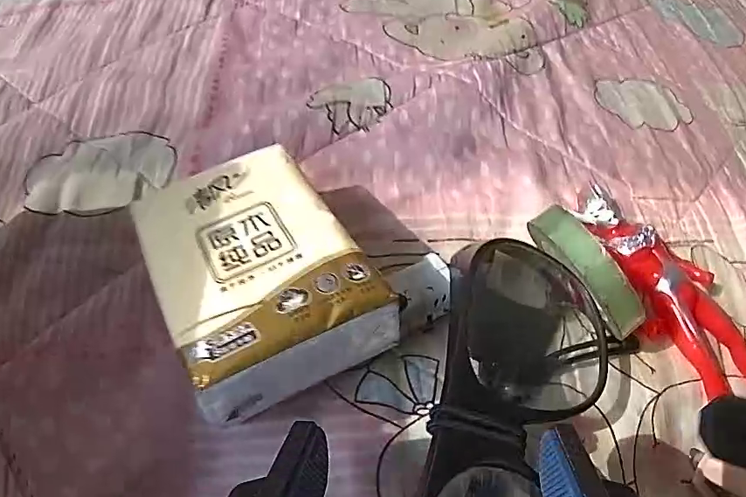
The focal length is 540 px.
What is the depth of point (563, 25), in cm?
28.8
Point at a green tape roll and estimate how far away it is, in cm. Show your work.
Location: (556, 230)
Endpoints: (542, 213), (638, 326)
Apparent span = √((638 − 542)² + (326 − 213)²) = 148 px
Real span ≈ 5.2 cm
Distance = focal length × real span ÷ apparent span = 540 × 5.2 ÷ 148 = 19.0 cm
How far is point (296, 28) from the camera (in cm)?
23.4
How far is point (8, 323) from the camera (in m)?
0.134
